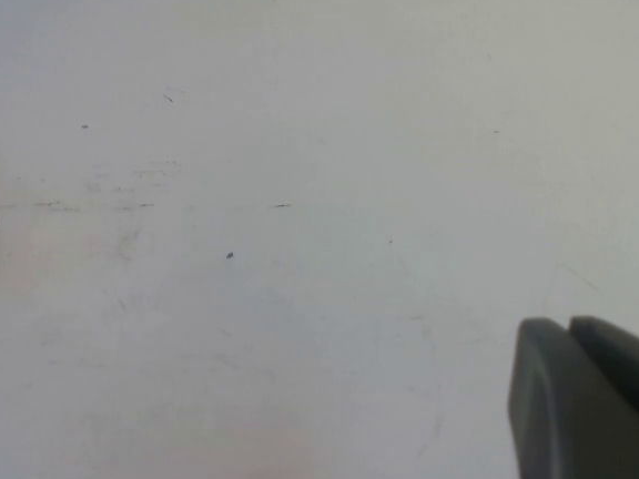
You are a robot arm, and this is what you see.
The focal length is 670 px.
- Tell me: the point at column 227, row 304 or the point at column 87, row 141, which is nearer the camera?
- That's the point at column 227, row 304.
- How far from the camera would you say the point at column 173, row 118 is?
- 451 millimeters from the camera.
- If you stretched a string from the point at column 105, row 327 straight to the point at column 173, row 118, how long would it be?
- 181 millimeters
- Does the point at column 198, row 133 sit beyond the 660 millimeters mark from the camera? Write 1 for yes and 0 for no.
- 0
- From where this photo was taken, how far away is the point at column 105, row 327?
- 320 millimeters, roughly.
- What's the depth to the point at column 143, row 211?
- 384 millimeters or so.
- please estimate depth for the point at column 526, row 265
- I'd estimate 331 millimeters.
